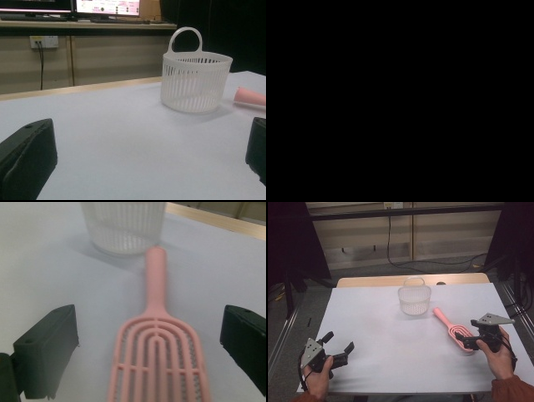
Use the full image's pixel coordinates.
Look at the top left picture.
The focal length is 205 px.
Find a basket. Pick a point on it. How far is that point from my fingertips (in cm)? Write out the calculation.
Where the fingertips would meet: at (148, 126), depth ≈ 11.4 cm
Basket: at (194, 78), depth ≈ 34.3 cm
Ahead = object depth − fingertip depth = 34.3 − 11.4 = 22.9 cm
Right of the fingertips ≈ 9.6 cm
Down from the fingertips ≈ -6.5 cm
Straight-line distance = √(ahead² + right² + down²) = √(22.9² + 9.6² + (-6.5)²) = 25.7 cm
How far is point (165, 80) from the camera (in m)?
0.376
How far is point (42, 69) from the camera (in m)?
1.382
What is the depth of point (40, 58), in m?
1.346
